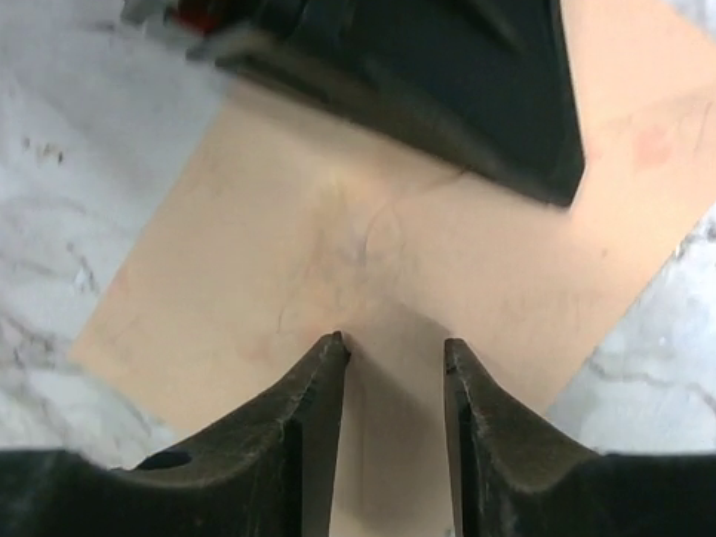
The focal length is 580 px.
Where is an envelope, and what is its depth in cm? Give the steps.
Location: (304, 226)
Edges: (257, 88), (588, 355)
Apparent span = √((588 - 257)² + (355 - 88)²) = 425 px
Physical span ≈ 10.8 cm
Depth = focal length · physical span / apparent span = 580 · 10.8 / 425 = 14.7 cm
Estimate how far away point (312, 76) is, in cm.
9.3
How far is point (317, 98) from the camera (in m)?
0.113
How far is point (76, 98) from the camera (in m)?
0.146
